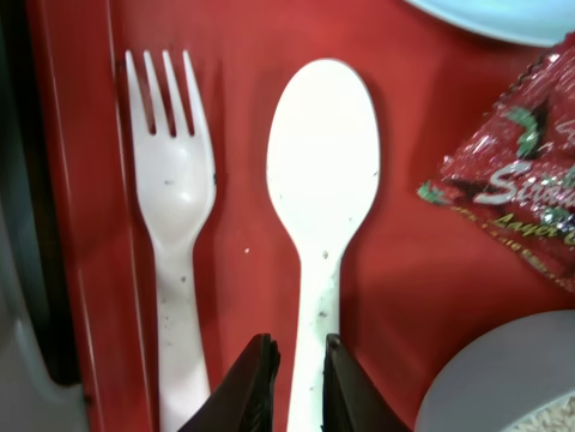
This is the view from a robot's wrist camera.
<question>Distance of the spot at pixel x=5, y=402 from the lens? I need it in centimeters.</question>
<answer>It's roughly 10.2 centimeters from the lens.</answer>
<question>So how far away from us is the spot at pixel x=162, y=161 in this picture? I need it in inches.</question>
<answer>Close to 4.7 inches.</answer>
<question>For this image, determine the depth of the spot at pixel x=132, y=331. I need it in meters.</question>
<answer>The spot at pixel x=132, y=331 sits about 0.137 meters away.</answer>
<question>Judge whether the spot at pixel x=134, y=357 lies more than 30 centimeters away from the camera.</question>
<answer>no</answer>
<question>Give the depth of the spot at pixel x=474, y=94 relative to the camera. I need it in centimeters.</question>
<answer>The depth is 11.3 centimeters.</answer>
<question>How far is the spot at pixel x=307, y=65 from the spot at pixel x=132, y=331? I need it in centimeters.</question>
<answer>Roughly 10.6 centimeters in a straight line.</answer>
